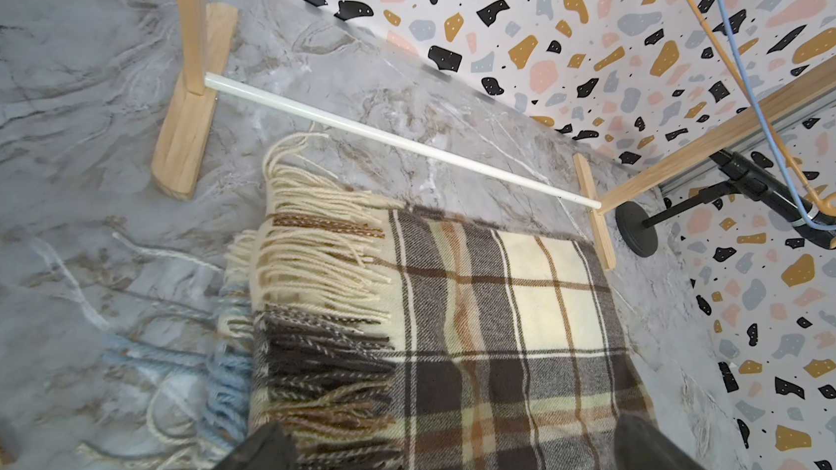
Q1. In this photo, which edge of the fringe at 315,276 faces toward the wooden block at 183,138: left or right?
A1. left

Q2. If every pixel's x is replaced by image width minus x, does the fringe at 315,276 then sit to the right or left of the wooden block at 183,138?
A2. left

